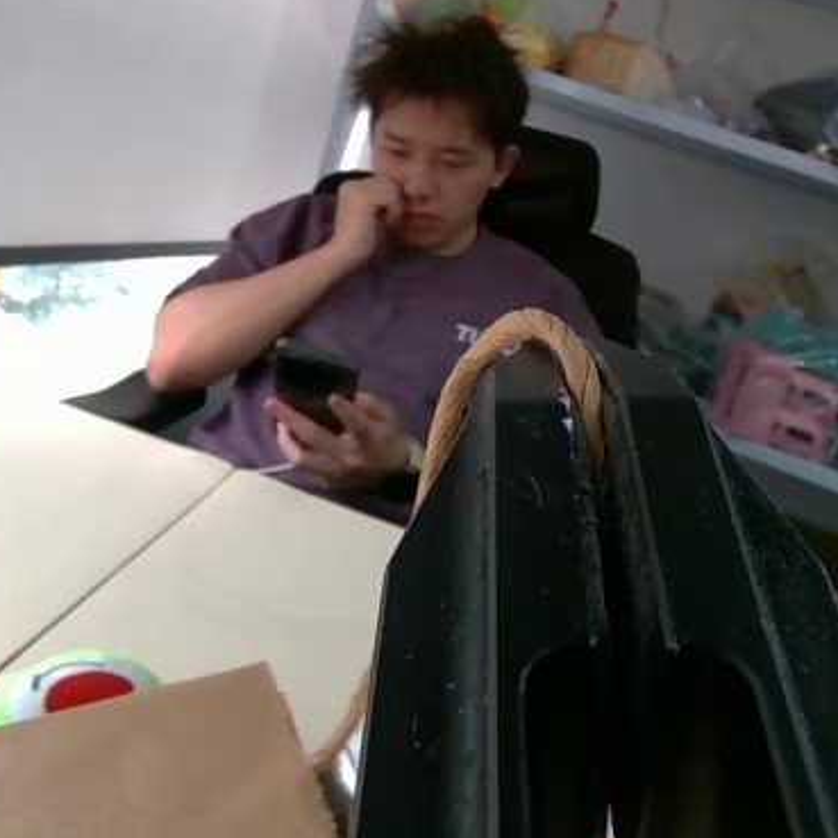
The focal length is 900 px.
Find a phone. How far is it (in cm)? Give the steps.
Location: (312, 375)
Edges: (276, 374), (349, 398)
Span in the image = sqrt((349 - 276)^2 + (398 - 374)^2) = 77 px
Actual span: about 7.5 cm
Depth = focal length * actual span / span in the image = 900 * 7.5 / 77 = 87.7 cm
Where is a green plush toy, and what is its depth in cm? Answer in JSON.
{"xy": [76, 677], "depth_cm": 31.7}
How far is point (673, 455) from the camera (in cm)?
7.2
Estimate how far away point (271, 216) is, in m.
1.08
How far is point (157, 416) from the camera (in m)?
1.01
